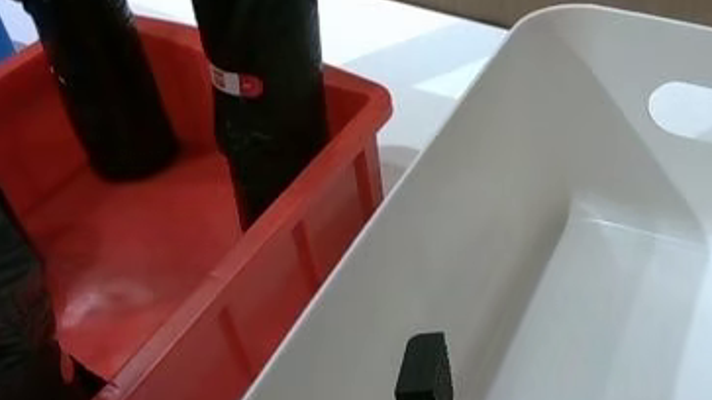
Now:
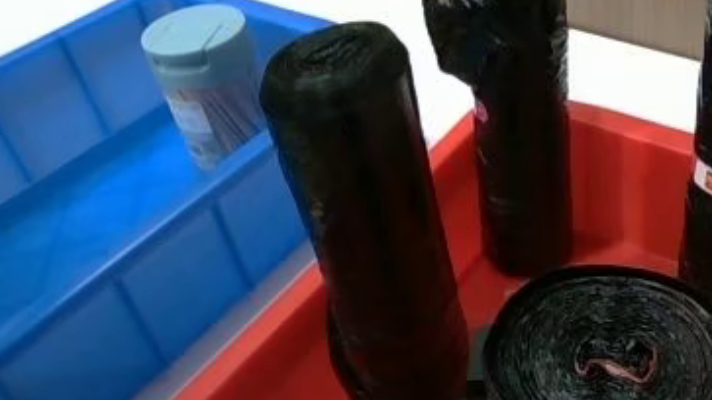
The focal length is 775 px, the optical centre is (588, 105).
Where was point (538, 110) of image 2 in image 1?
[93, 24]
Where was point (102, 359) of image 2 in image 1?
out of view
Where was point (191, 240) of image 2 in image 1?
out of view
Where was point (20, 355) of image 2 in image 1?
out of view
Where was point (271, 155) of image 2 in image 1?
out of view
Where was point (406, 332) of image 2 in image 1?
out of view
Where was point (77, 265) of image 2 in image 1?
out of view
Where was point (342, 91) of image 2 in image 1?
out of view
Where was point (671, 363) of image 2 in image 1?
on the gripper
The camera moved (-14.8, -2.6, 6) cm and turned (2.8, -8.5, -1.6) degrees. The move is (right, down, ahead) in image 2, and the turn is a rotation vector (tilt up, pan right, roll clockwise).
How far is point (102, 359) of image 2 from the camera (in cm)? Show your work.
Same point in image 1: out of view, so can't triangulate
Estimated depth ≈ 29.0 cm
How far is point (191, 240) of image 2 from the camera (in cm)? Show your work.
Same point in image 1: out of view, so can't triangulate
Estimated depth ≈ 31.4 cm
